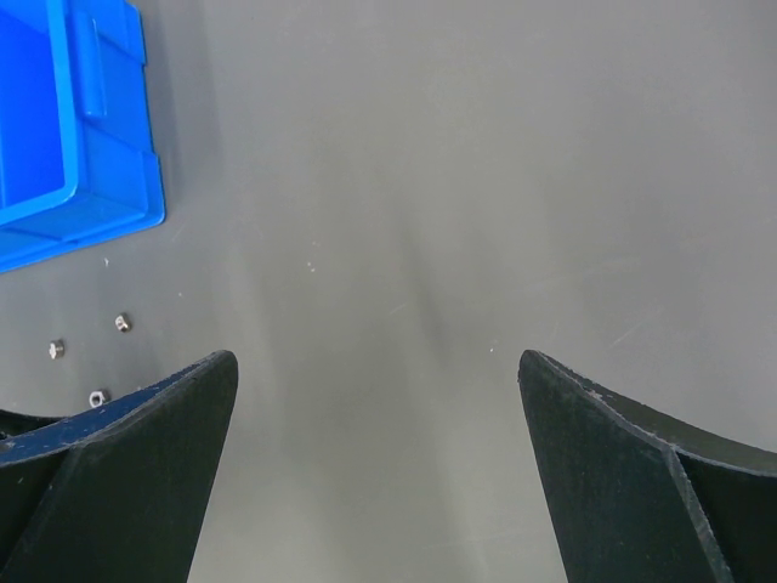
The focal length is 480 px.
Input: tool tip to the blue tray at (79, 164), distance please
Output: 0.256 m
Input: From the fingertips, how far forward (along the gripper axis) is the small nut at (95, 395)?
Output: 0.098 m
Input: left or right for the small nut at (95, 395)
Output: Left
